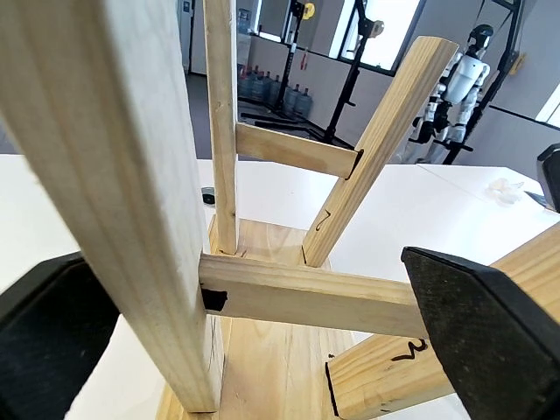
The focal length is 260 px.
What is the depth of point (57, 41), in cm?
4.7
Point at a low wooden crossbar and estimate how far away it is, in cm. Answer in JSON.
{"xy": [307, 294], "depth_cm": 8.5}
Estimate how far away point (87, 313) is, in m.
0.067
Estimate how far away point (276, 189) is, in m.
0.448
